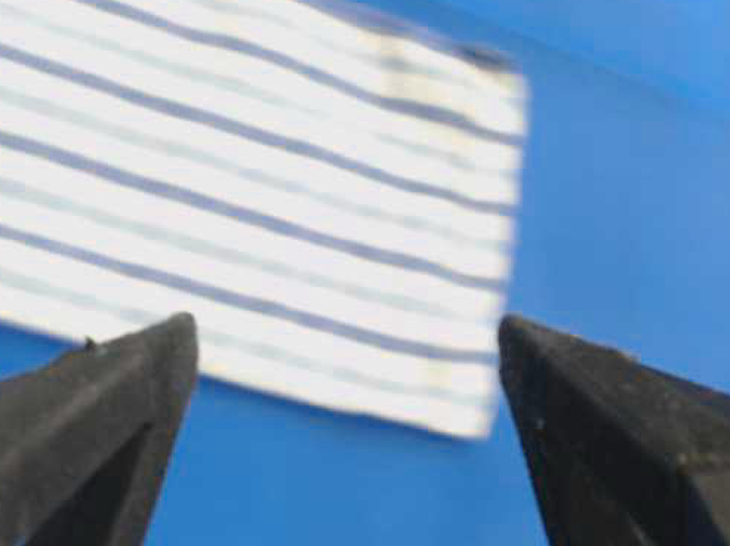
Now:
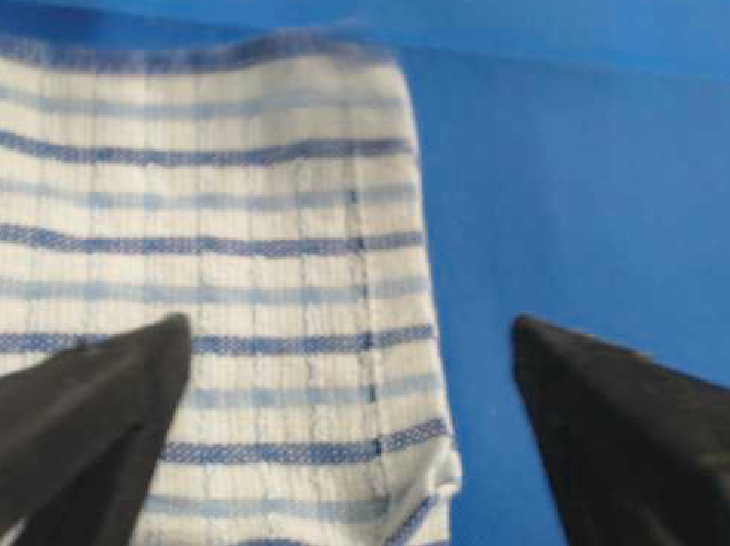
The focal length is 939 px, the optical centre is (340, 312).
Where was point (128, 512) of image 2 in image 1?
on the gripper
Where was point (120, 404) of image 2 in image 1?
on the gripper
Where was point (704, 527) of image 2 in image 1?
on the gripper
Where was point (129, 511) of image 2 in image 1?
on the gripper
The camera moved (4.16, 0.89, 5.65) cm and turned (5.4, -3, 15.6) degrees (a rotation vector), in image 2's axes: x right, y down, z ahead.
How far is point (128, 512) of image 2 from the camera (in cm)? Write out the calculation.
Match in image 1: it moves with the camera, so can't triangulate
Estimated depth ≈ 13.8 cm
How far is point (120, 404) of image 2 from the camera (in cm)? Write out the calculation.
Match in image 1: it moves with the camera, so can't triangulate
Estimated depth ≈ 13.1 cm
